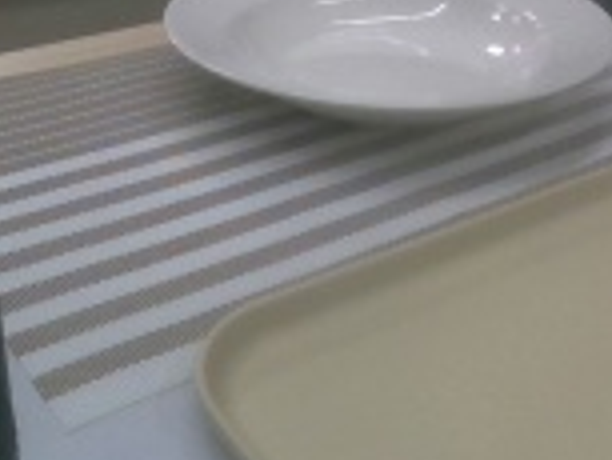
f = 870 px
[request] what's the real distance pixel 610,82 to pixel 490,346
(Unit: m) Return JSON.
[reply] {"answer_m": 0.231}
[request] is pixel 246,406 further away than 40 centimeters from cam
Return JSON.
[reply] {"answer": false}
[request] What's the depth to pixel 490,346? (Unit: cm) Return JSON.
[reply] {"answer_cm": 26.2}
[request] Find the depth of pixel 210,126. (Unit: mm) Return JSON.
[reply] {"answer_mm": 391}
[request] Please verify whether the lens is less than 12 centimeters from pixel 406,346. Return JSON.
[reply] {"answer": false}
